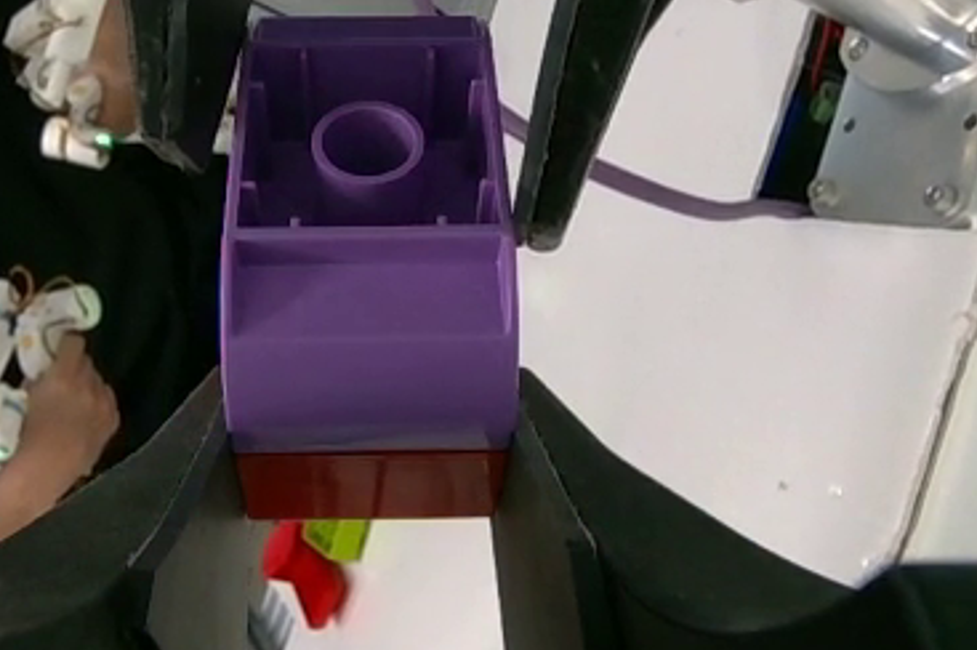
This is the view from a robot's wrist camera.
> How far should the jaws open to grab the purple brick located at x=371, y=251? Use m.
0.031 metres, roughly.
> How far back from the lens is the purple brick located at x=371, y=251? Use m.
0.115 metres or so.
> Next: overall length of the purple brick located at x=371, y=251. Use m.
It's about 0.054 metres long.
